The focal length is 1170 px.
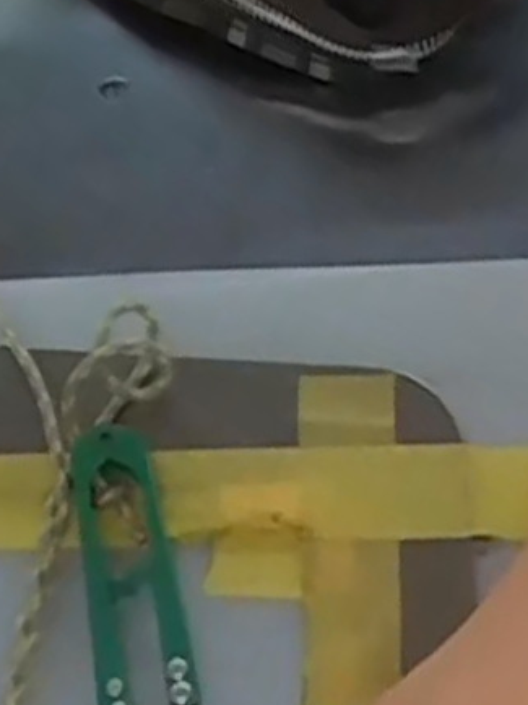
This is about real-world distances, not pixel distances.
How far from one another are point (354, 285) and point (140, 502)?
8.6cm

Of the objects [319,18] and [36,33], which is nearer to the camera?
[319,18]

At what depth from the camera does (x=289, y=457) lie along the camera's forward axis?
0.970 feet

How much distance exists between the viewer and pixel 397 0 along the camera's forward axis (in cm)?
36.5

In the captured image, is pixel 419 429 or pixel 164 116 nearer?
pixel 419 429

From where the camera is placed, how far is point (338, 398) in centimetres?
30.2

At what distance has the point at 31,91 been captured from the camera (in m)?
0.376

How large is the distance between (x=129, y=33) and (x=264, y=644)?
0.682 feet

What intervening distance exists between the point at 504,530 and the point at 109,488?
0.316 feet

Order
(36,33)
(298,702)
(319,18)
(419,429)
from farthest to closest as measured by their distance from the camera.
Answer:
(36,33) → (319,18) → (419,429) → (298,702)

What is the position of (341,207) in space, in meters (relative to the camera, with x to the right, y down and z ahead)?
(0.023, -0.044, 0.346)

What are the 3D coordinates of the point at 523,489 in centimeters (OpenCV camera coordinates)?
(6.4, 3.4, 28.7)

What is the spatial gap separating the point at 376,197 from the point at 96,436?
0.378 feet

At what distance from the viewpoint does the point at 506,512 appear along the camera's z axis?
28.4cm

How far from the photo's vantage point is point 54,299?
0.326 meters

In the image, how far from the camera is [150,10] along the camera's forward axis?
0.377 meters

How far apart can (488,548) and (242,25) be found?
178mm

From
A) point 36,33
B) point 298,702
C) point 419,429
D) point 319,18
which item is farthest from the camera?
point 36,33

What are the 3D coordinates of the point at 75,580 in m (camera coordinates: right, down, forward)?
(-0.043, 0.053, 0.282)

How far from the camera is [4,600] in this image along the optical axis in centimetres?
28.5

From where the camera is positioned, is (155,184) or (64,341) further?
(155,184)

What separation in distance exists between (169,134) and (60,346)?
0.084 metres

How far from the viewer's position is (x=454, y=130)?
363mm
